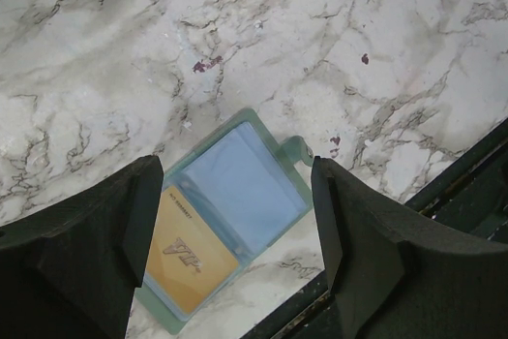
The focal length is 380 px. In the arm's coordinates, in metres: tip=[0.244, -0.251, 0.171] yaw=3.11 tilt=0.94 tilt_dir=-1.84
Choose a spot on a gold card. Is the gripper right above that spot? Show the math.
Gold card: at (190, 261)
Where the gripper would land: (183, 147)
Error right in the picture: about 0.004 m
Error up in the picture: about -0.087 m
Picture right, in the arm's axes = (cos(yaw), sin(yaw)) = (cos(3.11), sin(3.11)) = (-1.000, 0.032)
Picture up, in the arm's axes = (-sin(yaw), cos(yaw)) = (-0.032, -1.000)
Move = error right * picture right + error up * picture up = 0.004 * (-1.000, 0.032) + (-0.087) * (-0.032, -1.000) = (-0.001, 0.087) m
Target = tip + move = (0.244, -0.251) + (-0.001, 0.087) = (0.243, -0.164) m
Length of the move = sqrt((-0.001)^2 + 0.087^2) = 0.087 m
Lined up (within 0.02 m)? 0.087 >= 0.02, so no
